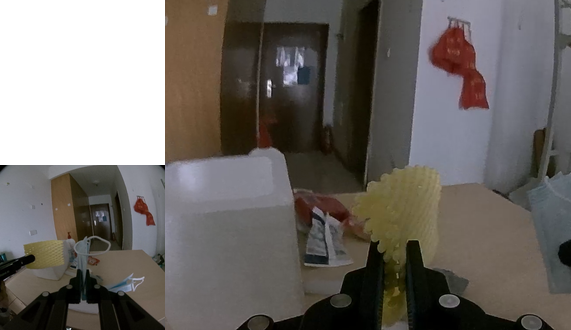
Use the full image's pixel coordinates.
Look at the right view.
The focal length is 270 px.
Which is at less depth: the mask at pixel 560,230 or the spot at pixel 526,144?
the mask at pixel 560,230

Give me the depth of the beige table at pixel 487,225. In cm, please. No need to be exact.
52 cm

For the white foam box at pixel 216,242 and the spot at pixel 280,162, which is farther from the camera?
the spot at pixel 280,162

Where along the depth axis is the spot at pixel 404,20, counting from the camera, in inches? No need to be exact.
72 in

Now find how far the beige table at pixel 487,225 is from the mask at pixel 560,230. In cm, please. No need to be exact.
40 cm

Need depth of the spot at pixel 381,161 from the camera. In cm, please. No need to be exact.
233 cm

